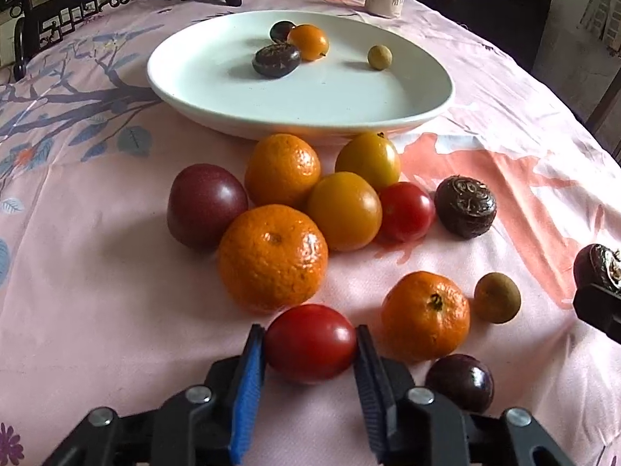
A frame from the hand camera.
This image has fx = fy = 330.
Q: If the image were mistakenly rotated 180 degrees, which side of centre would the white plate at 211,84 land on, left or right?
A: right
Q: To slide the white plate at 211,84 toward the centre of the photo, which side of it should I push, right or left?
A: left
